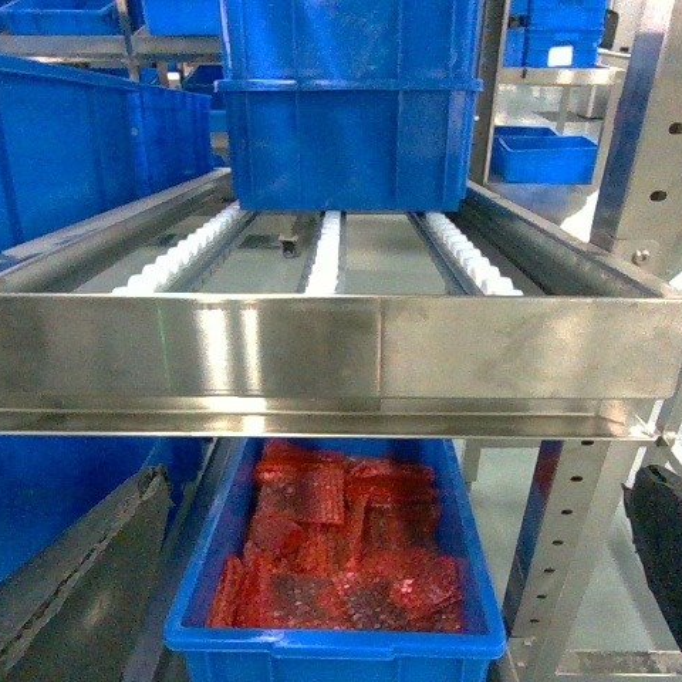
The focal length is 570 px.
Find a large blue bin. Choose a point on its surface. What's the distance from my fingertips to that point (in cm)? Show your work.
Where the fingertips would meet: at (394, 481), depth ≈ 10.1 cm
Large blue bin: at (313, 145), depth ≈ 77.6 cm
Forward = object depth − fingertip depth = 77.6 − 10.1 = 67.5 cm
Right of the fingertips ≈ -5.0 cm
Down from the fingertips ≈ -30.5 cm
Total distance = √(forward² + right² + down²) = √(67.5² + (-5.0)² + (-30.5)²) = 74.2 cm
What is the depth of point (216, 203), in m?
0.915
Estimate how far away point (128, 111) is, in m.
0.778
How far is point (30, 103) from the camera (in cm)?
52.9
